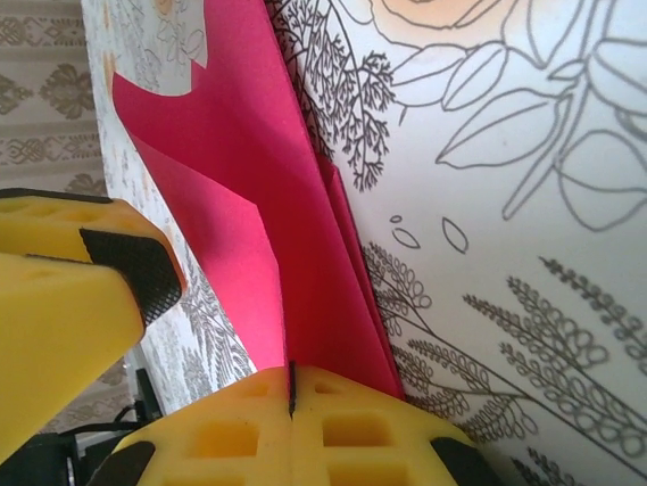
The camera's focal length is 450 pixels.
left or right the paper near (x=226, y=150)	left
